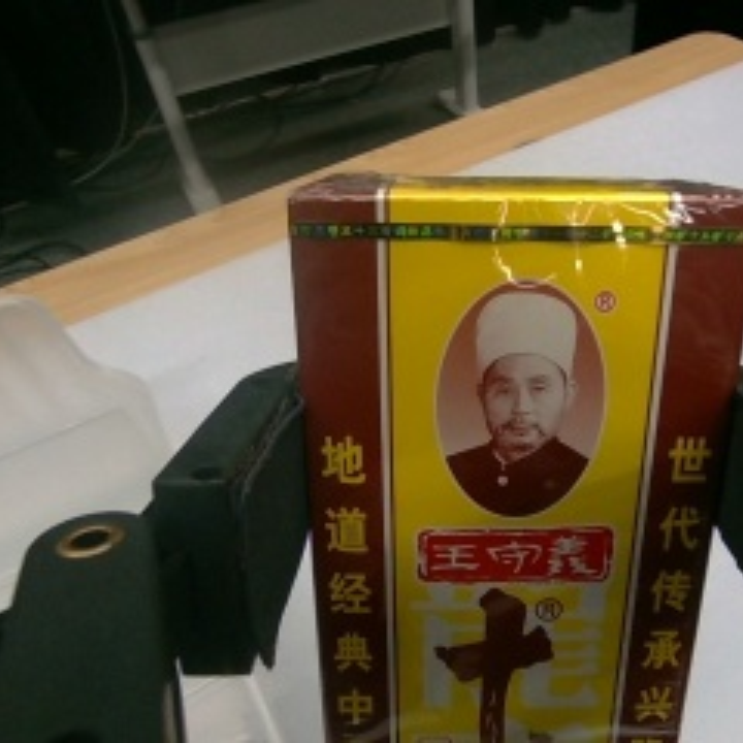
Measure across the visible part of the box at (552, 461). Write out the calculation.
True span ≈ 5.4 cm
Opposite edges: (308, 456), (720, 465)
Span in the image = √((720 - 308)² + (465 - 456)²) = 412 px
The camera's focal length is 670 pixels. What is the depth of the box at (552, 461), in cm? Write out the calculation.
Distance from the camera = focal length × true span / span in the image = 670 × 5.4 / 412 = 8.8 cm
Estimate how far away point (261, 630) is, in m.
0.072
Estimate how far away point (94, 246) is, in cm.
142.9
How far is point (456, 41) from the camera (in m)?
1.580
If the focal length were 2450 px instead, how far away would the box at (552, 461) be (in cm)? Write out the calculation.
Distance from the camera = focal length × true span / span in the image = 2450 × 5.4 / 412 = 32.1 cm
